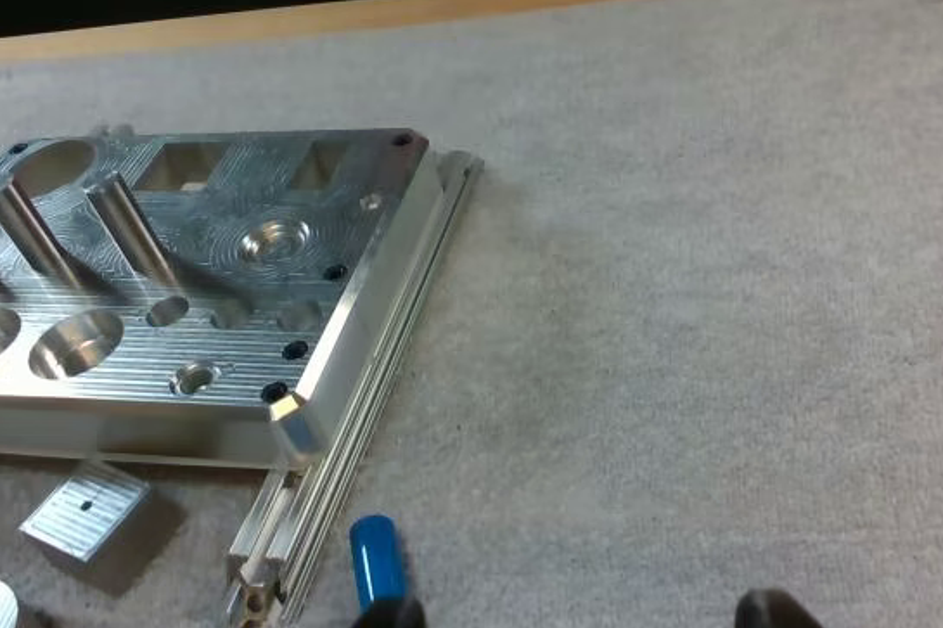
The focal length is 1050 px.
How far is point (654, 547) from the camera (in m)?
0.389
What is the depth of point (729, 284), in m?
0.478
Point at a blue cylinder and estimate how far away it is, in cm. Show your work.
Pixel: (376, 549)
Edge pixels: (353, 566), (400, 556)
Size in the image = sqrt((400 - 353)^2 + (566 - 556)^2) = 48 px
Actual size ≈ 1.8 cm
Distance from the camera = focal length * actual size / size in the image = 1050 * 1.8 / 48 = 39.4 cm
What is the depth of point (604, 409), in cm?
44.1
